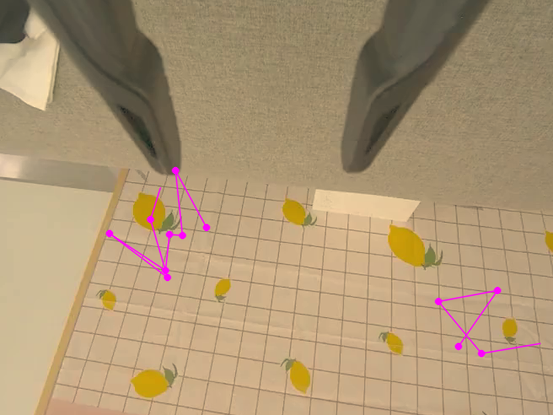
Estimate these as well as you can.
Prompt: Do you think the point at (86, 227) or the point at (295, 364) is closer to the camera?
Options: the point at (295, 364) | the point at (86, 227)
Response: the point at (295, 364)

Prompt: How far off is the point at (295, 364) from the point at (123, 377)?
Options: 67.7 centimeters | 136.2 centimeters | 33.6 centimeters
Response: 33.6 centimeters

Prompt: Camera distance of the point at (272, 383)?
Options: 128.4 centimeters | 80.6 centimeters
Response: 80.6 centimeters

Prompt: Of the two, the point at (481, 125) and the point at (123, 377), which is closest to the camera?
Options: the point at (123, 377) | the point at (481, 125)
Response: the point at (481, 125)

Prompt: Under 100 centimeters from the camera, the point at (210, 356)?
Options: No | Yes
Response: Yes

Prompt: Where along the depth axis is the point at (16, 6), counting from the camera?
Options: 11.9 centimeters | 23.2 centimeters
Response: 23.2 centimeters

